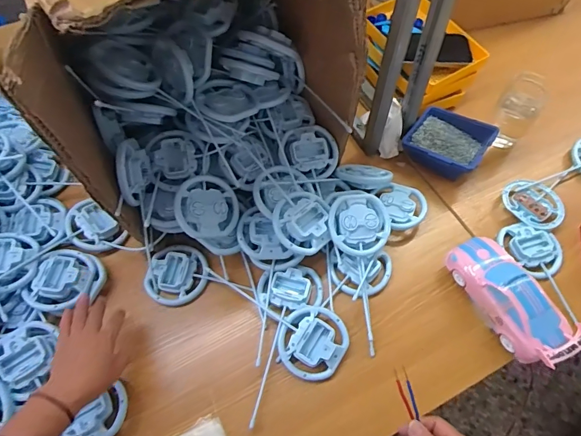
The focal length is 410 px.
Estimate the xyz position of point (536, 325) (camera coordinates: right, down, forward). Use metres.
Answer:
(0.330, 0.144, 0.546)

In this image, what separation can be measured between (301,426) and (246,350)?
5.33 inches

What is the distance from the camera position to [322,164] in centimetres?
69.8

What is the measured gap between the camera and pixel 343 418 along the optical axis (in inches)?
22.53

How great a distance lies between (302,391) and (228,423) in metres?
0.112

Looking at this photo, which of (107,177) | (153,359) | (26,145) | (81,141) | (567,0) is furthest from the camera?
(567,0)

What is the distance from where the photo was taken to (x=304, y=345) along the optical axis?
60.0 cm

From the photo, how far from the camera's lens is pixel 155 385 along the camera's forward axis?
612 mm

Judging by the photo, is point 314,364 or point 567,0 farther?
point 567,0

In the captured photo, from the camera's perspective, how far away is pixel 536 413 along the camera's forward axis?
3.893 feet

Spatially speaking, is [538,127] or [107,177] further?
[538,127]

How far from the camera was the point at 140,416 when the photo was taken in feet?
1.943

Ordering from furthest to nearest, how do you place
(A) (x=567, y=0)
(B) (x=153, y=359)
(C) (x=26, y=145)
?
(A) (x=567, y=0)
(C) (x=26, y=145)
(B) (x=153, y=359)

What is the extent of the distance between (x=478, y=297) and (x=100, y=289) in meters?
0.593

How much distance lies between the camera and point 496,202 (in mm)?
740

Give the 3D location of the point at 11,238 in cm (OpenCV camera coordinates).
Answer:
(-44.4, 3.3, 65.8)

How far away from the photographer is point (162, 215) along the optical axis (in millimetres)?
666

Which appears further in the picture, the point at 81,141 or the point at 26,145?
the point at 26,145

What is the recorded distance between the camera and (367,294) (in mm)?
655

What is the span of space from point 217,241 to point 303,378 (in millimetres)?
251

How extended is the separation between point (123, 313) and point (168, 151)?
257mm

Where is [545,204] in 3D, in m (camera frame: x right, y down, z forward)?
(0.443, -0.023, 0.705)

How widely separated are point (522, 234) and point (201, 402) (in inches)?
22.55
